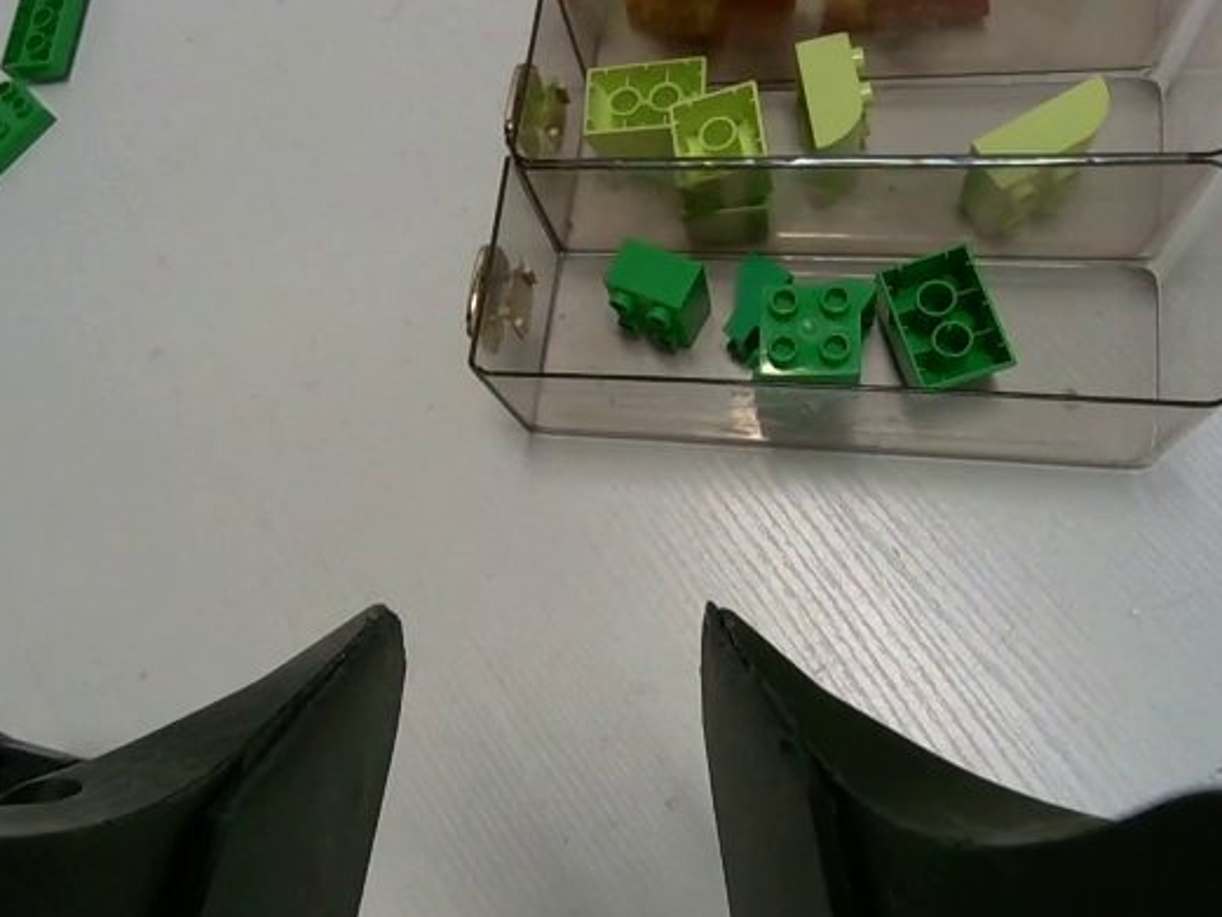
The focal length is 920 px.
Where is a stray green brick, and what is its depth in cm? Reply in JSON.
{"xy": [3, 127], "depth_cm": 45.5}
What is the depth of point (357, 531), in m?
0.367
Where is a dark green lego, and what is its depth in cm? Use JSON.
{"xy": [660, 289], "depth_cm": 32.7}
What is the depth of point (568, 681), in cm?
33.2
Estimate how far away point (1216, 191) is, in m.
0.272
